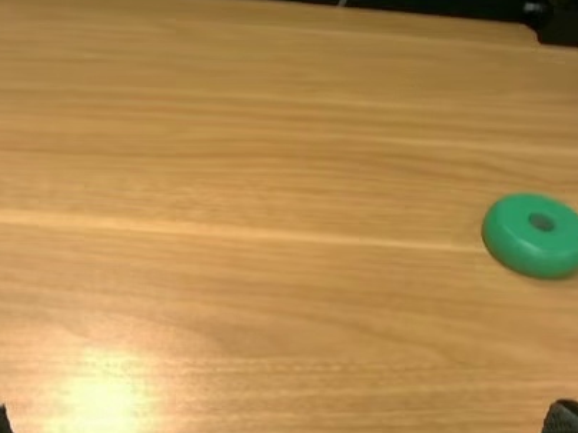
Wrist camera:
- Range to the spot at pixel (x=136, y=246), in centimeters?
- Looks like 29.4 centimeters.
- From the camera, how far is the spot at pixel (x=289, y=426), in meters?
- 0.224 meters.
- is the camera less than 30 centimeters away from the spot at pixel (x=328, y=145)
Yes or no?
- No.
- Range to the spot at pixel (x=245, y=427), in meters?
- Looks like 0.222 meters.
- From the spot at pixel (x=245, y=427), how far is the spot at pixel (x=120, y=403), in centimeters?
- 5.2 centimeters
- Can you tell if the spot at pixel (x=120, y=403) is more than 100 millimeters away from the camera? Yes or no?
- Yes.
